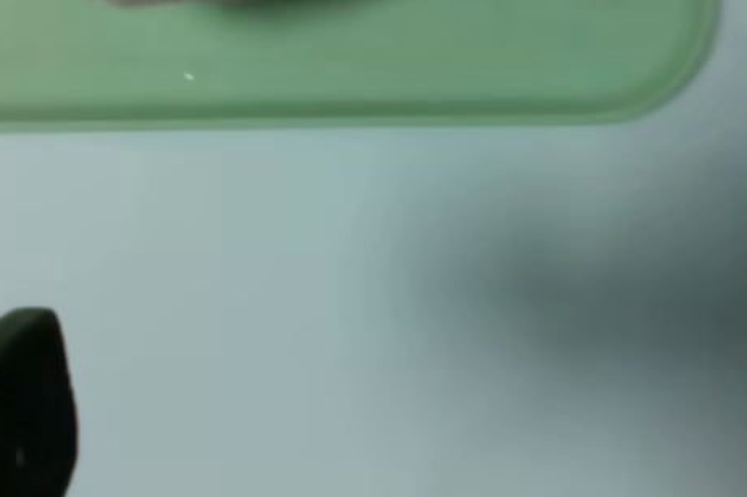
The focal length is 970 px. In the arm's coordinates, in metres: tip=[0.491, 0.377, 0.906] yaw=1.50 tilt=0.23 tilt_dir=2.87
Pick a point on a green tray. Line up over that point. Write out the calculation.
Green tray: pixel (577, 16)
Where the gripper would land: (421, 136)
Gap right in the picture ≈ 0.044 m
Gap up in the picture ≈ 0.034 m
Picture right, in the arm's axes = (cos(yaw), sin(yaw)) = (cos(1.50), sin(1.50)) = (0.071, 0.997)
Picture up, in the arm's axes = (-sin(yaw), cos(yaw)) = (-0.997, 0.071)
Move = gap right × picture right + gap up × picture up = 0.044 × (0.071, 0.997) + 0.034 × (-0.997, 0.071) = (-0.031, 0.046) m
Goal = tip + move = (0.491, 0.377) + (-0.031, 0.046) = (0.460, 0.423) m
Distance to move = √((-0.031)² + 0.046²) = 0.055 m
Lined up before the move (within 0.02 m)? 0.055 ≥ 0.02, so no
